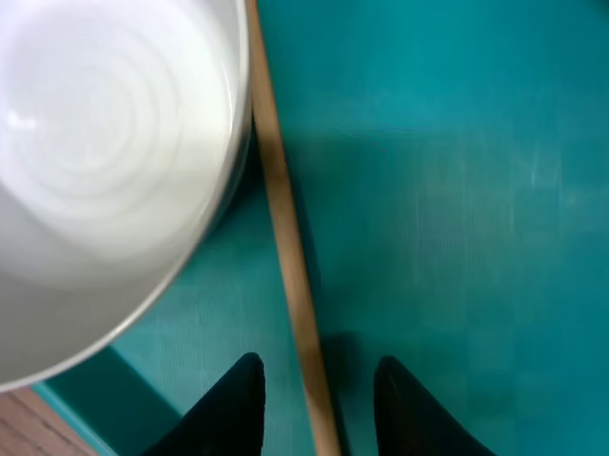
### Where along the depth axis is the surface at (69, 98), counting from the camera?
Roughly 11.9 cm.

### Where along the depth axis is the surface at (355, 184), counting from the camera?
Roughly 11.4 cm.

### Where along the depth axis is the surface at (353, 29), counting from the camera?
Roughly 11.2 cm.

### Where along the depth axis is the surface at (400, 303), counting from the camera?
Roughly 11.4 cm.

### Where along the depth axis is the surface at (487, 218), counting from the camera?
Roughly 11.0 cm.

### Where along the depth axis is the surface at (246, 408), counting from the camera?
Roughly 7.9 cm.

